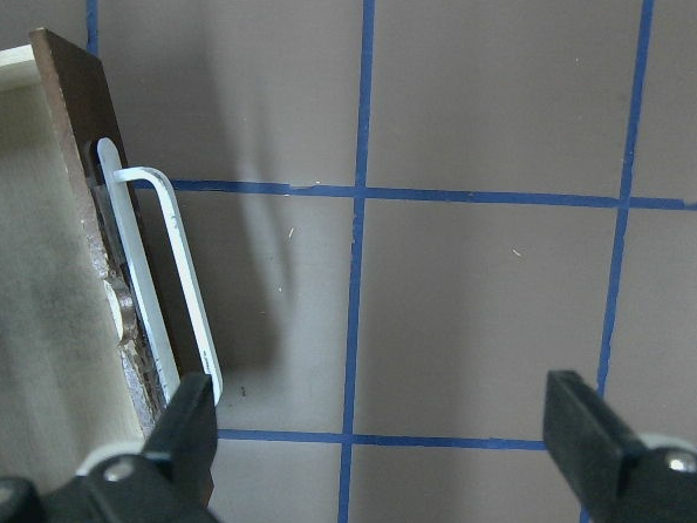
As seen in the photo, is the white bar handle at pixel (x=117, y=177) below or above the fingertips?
Above.

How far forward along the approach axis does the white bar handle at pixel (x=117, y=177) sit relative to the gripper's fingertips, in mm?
About 182 millimeters.

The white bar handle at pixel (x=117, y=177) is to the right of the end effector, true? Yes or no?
No.

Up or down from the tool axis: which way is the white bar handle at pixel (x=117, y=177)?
Up.

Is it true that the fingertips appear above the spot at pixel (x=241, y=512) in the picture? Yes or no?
Yes.

